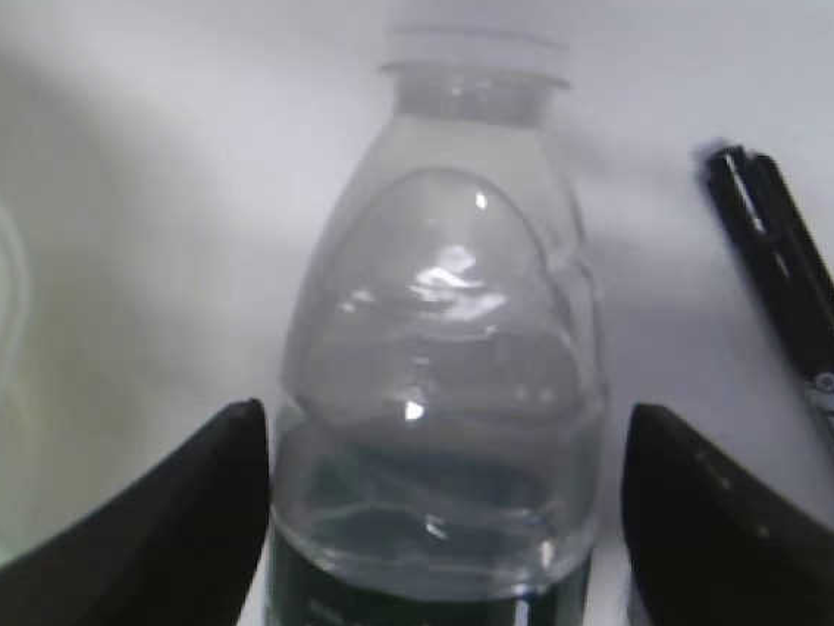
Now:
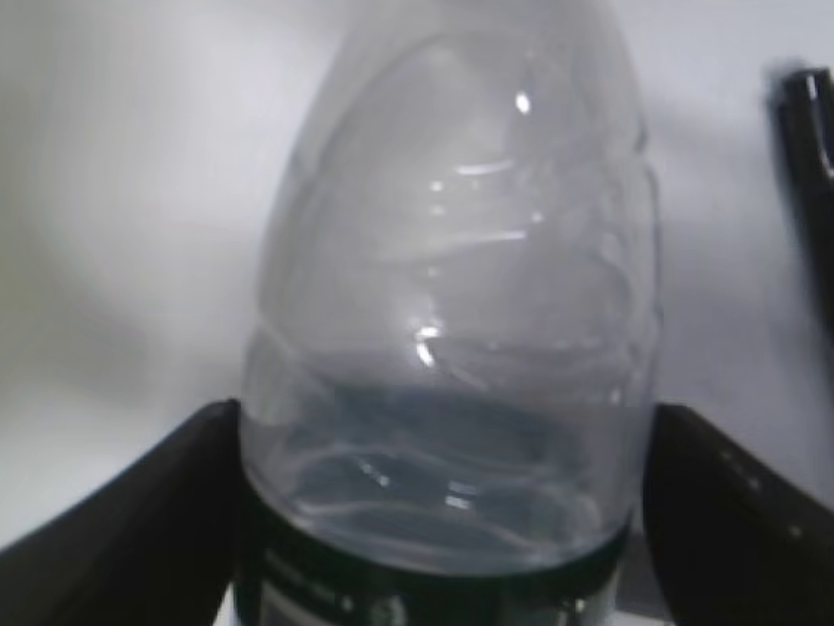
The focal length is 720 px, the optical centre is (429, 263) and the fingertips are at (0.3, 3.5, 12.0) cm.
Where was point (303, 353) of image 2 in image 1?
[323, 424]
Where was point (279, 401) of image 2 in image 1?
[303, 463]
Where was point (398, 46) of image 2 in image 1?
[389, 177]
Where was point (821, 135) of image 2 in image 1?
[746, 201]
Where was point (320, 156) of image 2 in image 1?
[331, 263]
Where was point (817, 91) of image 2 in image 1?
[736, 166]
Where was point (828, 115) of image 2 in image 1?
[750, 184]
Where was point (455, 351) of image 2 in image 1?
[445, 421]
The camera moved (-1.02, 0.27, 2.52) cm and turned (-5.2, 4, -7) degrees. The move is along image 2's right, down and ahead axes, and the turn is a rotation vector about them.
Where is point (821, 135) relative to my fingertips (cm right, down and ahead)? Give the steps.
In image 1: (746, 201)
Lens distortion: small
Without the rotation = (746, 201) rotated by (5.2, -4, 7) degrees = (699, 173)
Parallax in x = 699 - 821 = -122 px
Pixels from centre = 699 - 429 = 270 px
Depth = (focal length * move right - pixels from centre * move ahead) / parallax = (720 * (-1.02) - 270 * 2.52) / (-122) = (-734.4 - 680.4) / (-122) = -1414.8 / (-122) = 11.6 cm
Right of the camera = (x - centre x) * depth / focal length = (821 - 429) * 11.6 / 720 = 6.3 cm
Down from the camera = (y - centre y) * depth / focal length = (135 - 263) * 11.6 / 720 = -2.1 cm
From the fingertips = (right, down, depth) - fingertips = (6.3, -2.1, 11.6) - (0.3, 3.5, 12.0) = (6.0, -5.6, -0.4) cm
Is that point where the fingertips would close? no
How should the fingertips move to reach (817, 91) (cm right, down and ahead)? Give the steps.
In image 1: (736, 166)
Lens distortion: small
Without the rotation = (736, 166) rotated by (5.2, -4, 7) degrees = (695, 137)
Parallax in x = 695 - 817 = -122 px
Pixels from centre = 695 - 429 = 266 px
Depth = (focal length * move right - pixels from centre * move ahead) / parallax = (720 * (-1.02) - 266 * 2.52) / (-122) = (-734.4 - 670.32) / (-122) = -1404.72 / (-122) = 11.5 cm
Right of the camera = (x - centre x) * depth / focal length = (817 - 429) * 11.5 / 720 = 6.2 cm
Down from the camera = (y - centre y) * depth / focal length = (91 - 263) * 11.5 / 720 = -2.7 cm
From the fingertips = (right, down, depth) - fingertips = (6.2, -2.7, 11.5) - (0.3, 3.5, 12.0) = (5.9, -6.2, -0.5) cm
Is that point where the fingertips would close? no
